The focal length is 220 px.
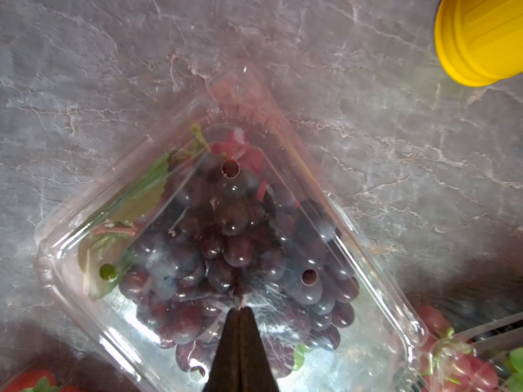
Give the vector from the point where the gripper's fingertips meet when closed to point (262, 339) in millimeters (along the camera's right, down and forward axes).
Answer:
(10, 29, 36)

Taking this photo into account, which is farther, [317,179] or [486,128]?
[486,128]

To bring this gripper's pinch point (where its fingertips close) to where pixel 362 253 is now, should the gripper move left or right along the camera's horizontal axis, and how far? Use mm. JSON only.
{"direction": "right", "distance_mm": 103}

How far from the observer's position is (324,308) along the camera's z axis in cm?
13.7

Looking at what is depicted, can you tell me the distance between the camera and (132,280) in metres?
0.113

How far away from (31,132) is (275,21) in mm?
211

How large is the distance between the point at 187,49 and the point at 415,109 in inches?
8.19

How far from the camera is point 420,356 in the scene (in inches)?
7.63

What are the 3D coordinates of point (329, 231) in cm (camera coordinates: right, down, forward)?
(3.8, 1.9, 13.2)

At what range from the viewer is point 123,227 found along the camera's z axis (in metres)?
0.098

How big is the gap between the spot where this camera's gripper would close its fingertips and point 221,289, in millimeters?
30

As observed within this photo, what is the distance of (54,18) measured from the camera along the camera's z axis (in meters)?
0.149

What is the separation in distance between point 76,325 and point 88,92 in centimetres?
18.0

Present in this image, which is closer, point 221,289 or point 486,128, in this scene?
point 221,289

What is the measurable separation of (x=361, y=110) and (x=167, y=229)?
7.44 inches

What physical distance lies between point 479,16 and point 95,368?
0.406m

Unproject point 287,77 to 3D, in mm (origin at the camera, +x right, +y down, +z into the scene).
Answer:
(21, -94, 189)

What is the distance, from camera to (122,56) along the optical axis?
0.160m

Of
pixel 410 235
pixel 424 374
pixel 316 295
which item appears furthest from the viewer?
pixel 410 235

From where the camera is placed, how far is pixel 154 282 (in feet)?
0.384

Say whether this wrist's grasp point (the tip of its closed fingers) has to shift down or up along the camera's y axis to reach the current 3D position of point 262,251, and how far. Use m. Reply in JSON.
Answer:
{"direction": "up", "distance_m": 0.022}

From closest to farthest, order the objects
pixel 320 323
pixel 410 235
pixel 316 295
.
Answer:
pixel 316 295, pixel 320 323, pixel 410 235

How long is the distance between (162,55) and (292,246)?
0.167 m

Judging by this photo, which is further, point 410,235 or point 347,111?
point 410,235

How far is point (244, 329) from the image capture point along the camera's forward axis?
79mm

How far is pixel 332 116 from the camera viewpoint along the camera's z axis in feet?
0.659

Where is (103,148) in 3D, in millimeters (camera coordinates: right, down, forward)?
(-126, -36, 163)
